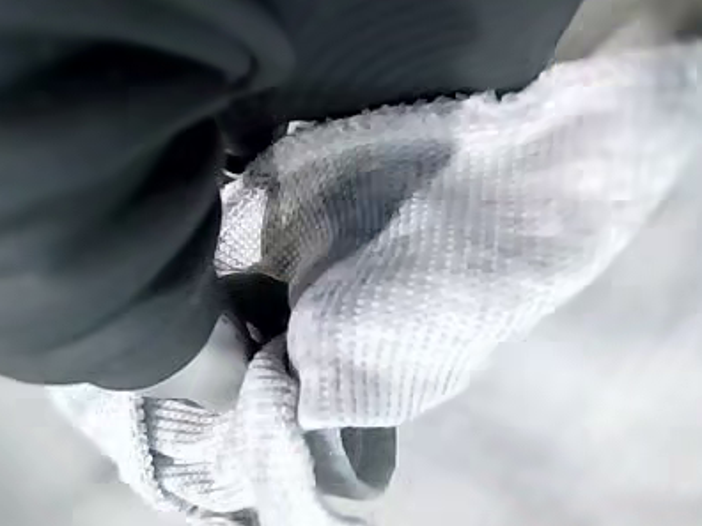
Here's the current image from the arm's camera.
Along the viewing direction, how far away is the spot at (190,108)? Answer in a sentence. Answer: The depth of the spot at (190,108) is 3.1in.
Along the viewing direction, how far away is the spot at (140,332)? Answer in a sentence. Answer: The depth of the spot at (140,332) is 4.2in.
Along the viewing direction, how far away is the spot at (11,131)? Answer in a sentence. Answer: The depth of the spot at (11,131) is 2.5in.
